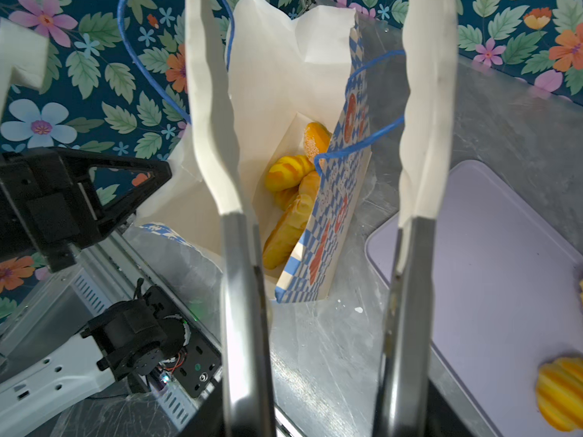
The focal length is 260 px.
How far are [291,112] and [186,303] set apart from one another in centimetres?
38.5

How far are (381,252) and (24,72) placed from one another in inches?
17.28

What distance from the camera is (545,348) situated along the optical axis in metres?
0.343

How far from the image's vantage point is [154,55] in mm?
525

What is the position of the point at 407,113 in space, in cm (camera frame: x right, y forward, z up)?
(3.6, 7.4, 3.0)

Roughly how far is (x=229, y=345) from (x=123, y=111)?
2.007ft

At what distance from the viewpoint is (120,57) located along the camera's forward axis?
49.5 cm

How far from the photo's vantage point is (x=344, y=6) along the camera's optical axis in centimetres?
64.3

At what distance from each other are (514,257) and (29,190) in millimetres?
565

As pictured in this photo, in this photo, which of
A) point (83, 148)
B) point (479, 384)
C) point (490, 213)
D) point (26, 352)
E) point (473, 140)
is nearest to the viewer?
point (479, 384)

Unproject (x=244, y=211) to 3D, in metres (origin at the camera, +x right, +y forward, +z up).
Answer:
(-0.012, 0.072, 0.002)

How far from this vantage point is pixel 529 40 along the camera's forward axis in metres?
0.418

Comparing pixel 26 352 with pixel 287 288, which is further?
pixel 26 352

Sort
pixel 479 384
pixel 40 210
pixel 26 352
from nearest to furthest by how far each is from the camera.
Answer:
pixel 40 210, pixel 479 384, pixel 26 352

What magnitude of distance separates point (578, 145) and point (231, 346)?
64.6 cm

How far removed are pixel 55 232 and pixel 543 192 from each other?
62.5 cm

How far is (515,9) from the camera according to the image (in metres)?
0.403

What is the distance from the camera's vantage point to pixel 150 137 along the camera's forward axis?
0.602 m

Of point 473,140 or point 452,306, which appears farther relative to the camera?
point 473,140

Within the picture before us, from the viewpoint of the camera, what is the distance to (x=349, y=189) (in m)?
0.341

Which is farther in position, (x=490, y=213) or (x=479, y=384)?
(x=490, y=213)

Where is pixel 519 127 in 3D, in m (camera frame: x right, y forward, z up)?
(0.433, 0.437, 0.162)

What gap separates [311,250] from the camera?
0.793 ft
